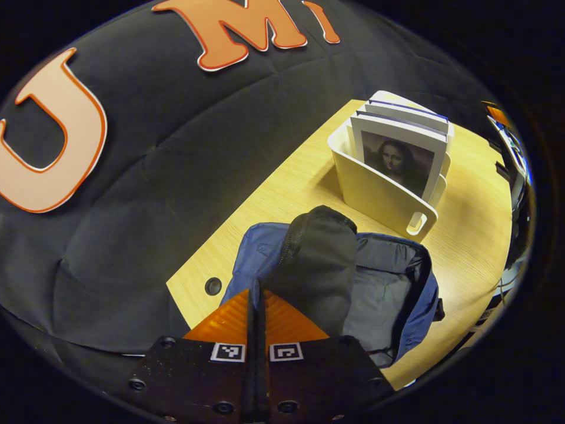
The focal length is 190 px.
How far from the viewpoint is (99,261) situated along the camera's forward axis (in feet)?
0.872

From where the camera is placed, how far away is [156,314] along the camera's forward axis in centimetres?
41.6

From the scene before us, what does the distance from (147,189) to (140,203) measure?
38 mm

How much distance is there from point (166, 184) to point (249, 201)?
0.278 metres

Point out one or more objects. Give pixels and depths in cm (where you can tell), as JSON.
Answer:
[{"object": "cream plastic bookshelf", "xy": [379, 197], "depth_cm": 32.9}, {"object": "portrait cover", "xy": [398, 162], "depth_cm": 27.0}, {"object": "light wooden bench", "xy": [279, 182], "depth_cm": 57.4}, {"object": "blue fabric schoolbag", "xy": [404, 282]}]

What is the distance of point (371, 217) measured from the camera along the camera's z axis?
16.49 inches

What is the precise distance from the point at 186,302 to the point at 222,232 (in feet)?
0.894

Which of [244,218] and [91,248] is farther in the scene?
[244,218]

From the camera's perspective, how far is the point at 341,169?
1.159 ft

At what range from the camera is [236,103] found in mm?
339

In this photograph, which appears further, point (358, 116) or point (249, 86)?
point (249, 86)

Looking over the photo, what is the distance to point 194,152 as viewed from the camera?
1.117 feet

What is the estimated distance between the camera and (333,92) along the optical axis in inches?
22.80

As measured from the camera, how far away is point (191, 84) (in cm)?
23.4

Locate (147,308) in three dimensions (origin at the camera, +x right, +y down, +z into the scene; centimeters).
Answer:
(-40.1, 34.8, 39.7)

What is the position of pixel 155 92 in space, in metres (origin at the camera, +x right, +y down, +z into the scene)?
(-0.195, -0.231, 0.195)

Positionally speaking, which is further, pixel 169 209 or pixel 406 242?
pixel 169 209

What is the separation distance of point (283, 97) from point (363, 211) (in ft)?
1.285
